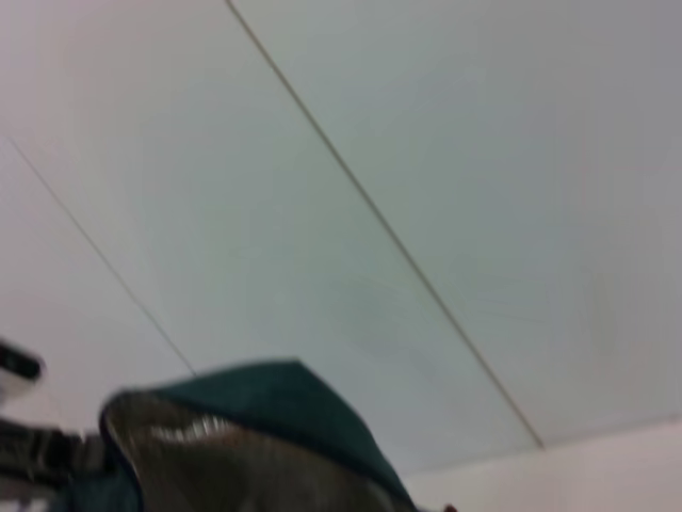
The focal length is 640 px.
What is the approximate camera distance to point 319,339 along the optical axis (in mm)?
577

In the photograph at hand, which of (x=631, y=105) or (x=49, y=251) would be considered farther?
(x=49, y=251)

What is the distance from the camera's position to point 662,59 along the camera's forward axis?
0.337 metres

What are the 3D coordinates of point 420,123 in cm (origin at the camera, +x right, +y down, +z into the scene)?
(4.7, -8.8, 42.1)

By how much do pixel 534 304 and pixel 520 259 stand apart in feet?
0.114

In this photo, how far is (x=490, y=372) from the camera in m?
0.492

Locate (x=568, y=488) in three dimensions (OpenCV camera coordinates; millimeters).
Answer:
(156, 162, 460)

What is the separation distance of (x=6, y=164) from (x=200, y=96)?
12.81 inches

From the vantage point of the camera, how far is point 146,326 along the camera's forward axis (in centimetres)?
72.4

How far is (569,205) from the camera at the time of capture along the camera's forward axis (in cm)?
39.6

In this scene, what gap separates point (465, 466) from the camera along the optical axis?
0.544m

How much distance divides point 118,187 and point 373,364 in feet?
0.977

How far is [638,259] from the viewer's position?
0.390m

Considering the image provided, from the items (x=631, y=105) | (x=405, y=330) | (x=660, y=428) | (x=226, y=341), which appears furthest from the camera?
(x=226, y=341)

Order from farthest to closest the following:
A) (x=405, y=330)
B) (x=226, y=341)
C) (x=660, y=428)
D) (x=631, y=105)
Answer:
(x=226, y=341), (x=405, y=330), (x=660, y=428), (x=631, y=105)

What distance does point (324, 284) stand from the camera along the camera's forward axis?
0.539 m

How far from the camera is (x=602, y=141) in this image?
1.211 ft

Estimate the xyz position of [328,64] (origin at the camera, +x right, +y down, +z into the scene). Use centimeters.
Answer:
(-1.3, -13.0, 43.5)

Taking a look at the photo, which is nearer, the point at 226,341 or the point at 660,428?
the point at 660,428

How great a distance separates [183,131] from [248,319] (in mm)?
187

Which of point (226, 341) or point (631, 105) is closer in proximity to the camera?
point (631, 105)

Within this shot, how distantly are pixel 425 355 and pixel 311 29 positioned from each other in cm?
26.1

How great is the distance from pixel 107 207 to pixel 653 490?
53.4cm
